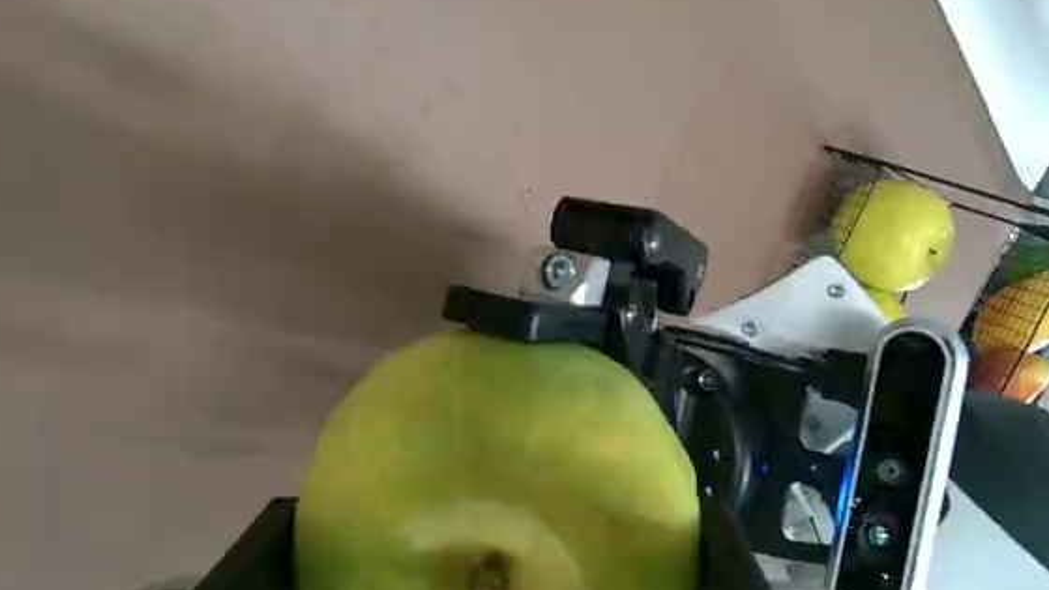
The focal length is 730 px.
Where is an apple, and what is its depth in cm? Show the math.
Location: (495, 527)
Edge pixels: (296, 525), (699, 525)
Apparent size = 699 - 296 = 403 px
True size ≈ 7.3 cm
Distance = focal length * true size / apparent size = 730 * 7.3 / 403 = 13.2 cm
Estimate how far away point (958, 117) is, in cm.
87.4
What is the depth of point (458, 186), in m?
0.487
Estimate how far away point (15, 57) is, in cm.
32.1
